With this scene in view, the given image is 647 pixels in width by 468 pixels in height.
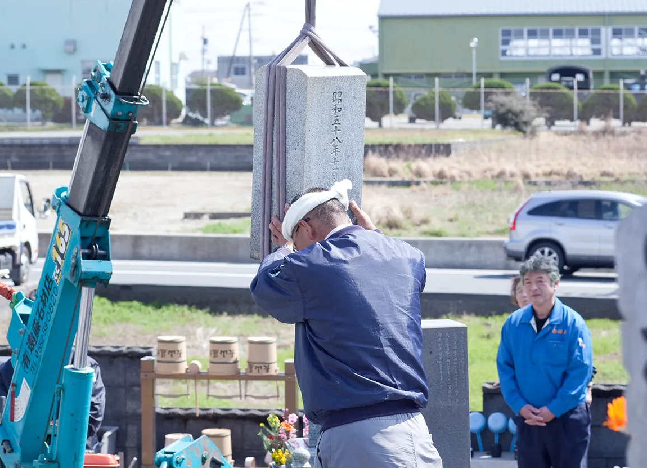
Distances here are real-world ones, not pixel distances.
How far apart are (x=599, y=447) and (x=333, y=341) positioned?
771cm

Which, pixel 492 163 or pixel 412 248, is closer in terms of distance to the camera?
pixel 412 248

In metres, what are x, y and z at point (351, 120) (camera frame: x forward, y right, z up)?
(9.85, 0.15, 0.62)

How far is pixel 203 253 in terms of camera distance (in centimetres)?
4178

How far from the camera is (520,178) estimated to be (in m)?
58.6

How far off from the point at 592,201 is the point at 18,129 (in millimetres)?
44511

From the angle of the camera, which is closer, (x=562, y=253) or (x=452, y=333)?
(x=452, y=333)

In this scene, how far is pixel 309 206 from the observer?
324 inches

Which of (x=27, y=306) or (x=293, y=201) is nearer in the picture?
(x=293, y=201)

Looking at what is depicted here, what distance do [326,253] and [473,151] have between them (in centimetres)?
6249

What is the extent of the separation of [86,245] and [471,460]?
541 centimetres

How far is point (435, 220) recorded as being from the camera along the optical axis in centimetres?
4760

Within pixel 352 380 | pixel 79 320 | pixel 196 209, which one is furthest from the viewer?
pixel 196 209

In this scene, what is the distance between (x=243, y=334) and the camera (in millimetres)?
26827

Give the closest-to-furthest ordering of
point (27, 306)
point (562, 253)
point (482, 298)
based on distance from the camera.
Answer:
point (27, 306) < point (482, 298) < point (562, 253)

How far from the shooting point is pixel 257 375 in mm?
16328

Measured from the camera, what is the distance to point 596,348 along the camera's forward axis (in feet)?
80.2

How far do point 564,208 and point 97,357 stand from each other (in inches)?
851

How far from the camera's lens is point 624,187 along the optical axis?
54.7 m

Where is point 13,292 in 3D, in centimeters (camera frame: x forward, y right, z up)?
(1090, -186, -35)

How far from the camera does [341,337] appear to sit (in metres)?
7.58

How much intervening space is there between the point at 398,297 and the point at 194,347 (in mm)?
17905

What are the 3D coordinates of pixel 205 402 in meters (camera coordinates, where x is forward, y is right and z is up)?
(19.81, -1.29, -1.84)
